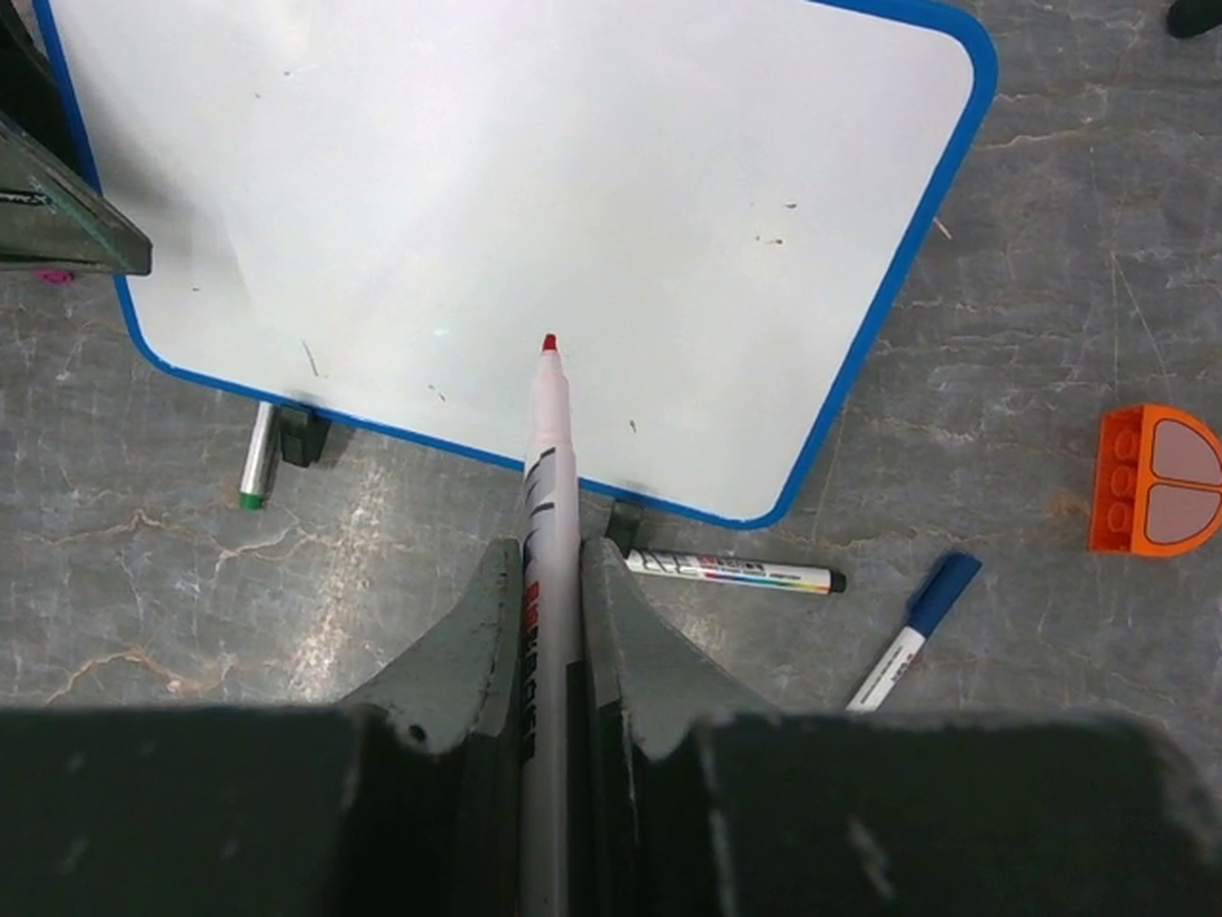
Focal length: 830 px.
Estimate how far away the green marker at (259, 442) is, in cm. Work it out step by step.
Physical size ~ 5.0 cm
Opposite edges: (251, 509), (265, 403)
Size in pixels = sqrt((265 - 251)**2 + (509 - 403)**2) = 107 px
Distance = focal length * physical size / size in pixels = 830 * 5.0 / 107 = 38.8 cm
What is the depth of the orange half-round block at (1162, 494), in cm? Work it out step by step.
Physical size ~ 6.3 cm
Opposite edges: (1156, 557), (1171, 407)
Size in pixels = sqrt((1171 - 1156)**2 + (557 - 407)**2) = 151 px
Distance = focal length * physical size / size in pixels = 830 * 6.3 / 151 = 34.6 cm
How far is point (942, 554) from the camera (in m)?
0.37
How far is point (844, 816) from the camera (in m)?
0.03
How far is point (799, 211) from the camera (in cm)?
26.0
